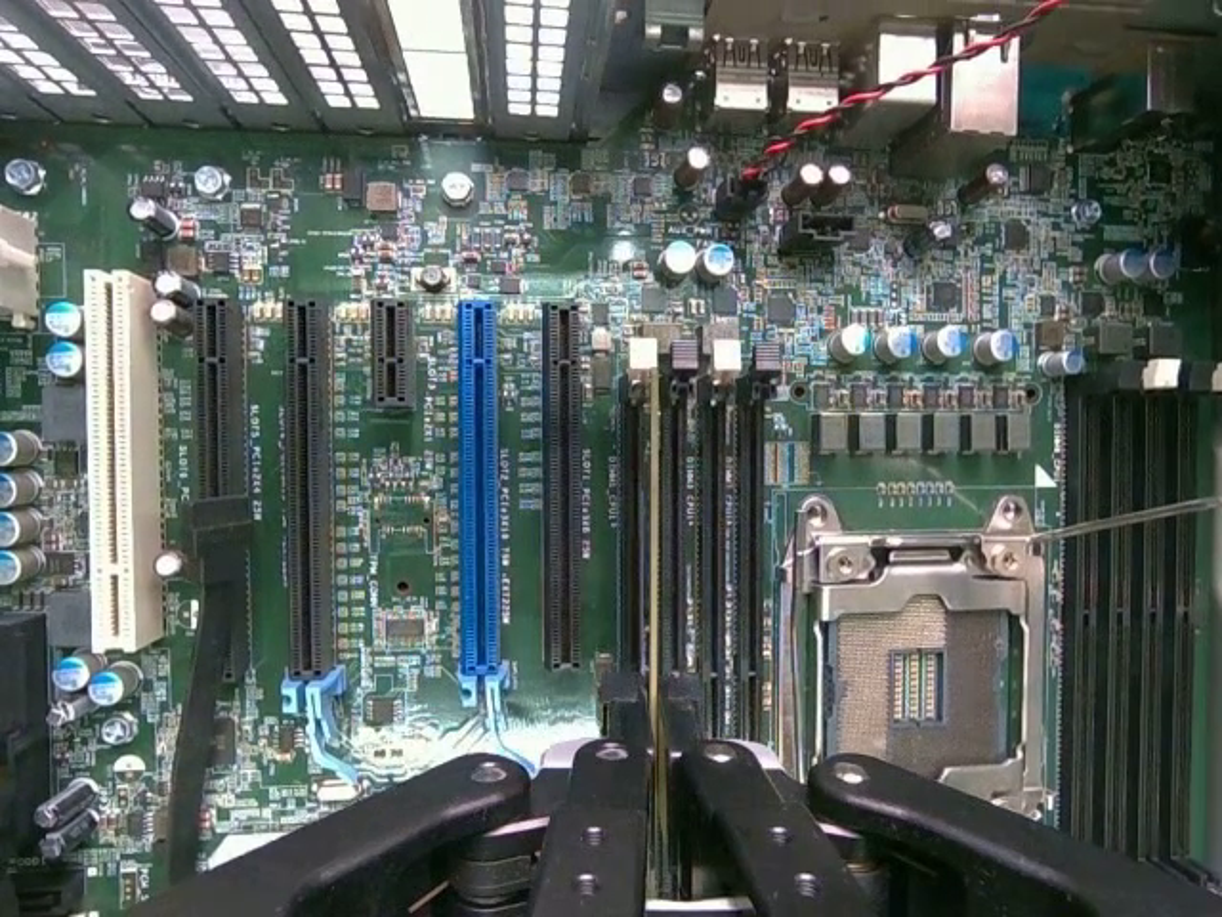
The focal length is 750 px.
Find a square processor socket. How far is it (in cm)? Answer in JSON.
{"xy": [917, 658], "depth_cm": 20.5}
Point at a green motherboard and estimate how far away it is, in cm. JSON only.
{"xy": [401, 247], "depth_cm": 18.9}
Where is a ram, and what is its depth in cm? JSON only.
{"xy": [657, 535], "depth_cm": 19.2}
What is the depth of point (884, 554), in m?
0.202
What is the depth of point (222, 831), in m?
0.187
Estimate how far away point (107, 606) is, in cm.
17.0
